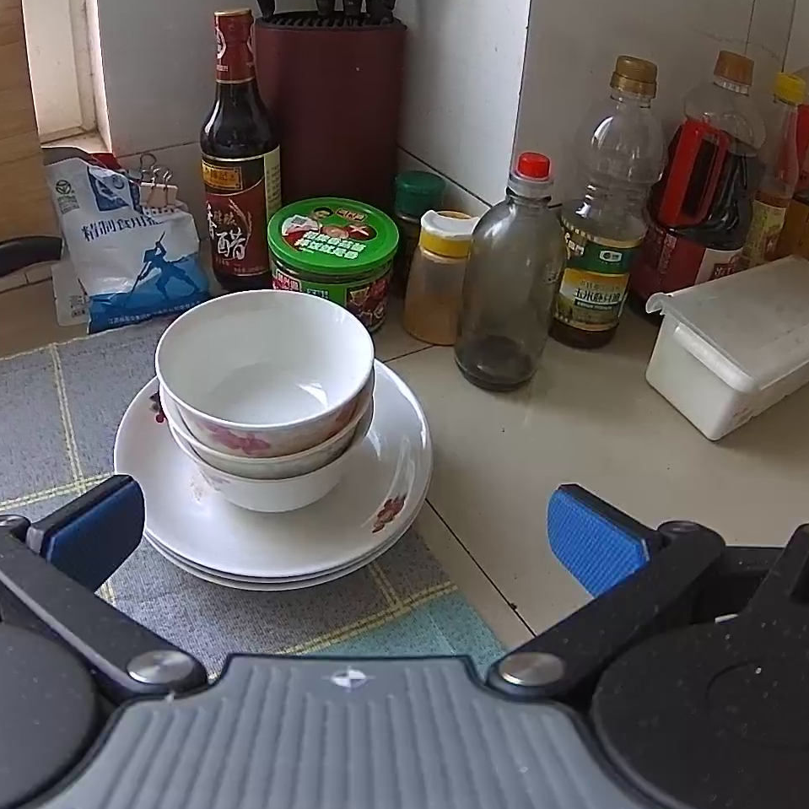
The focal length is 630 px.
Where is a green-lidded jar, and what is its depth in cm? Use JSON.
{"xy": [332, 260], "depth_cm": 46.5}
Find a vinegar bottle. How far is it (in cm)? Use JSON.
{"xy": [239, 157], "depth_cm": 49.4}
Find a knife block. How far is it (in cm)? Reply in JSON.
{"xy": [335, 98], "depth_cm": 50.8}
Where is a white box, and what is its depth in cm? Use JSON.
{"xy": [752, 342], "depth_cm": 38.5}
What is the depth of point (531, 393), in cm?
46.2
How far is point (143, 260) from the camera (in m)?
0.511
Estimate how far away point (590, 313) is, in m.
0.482
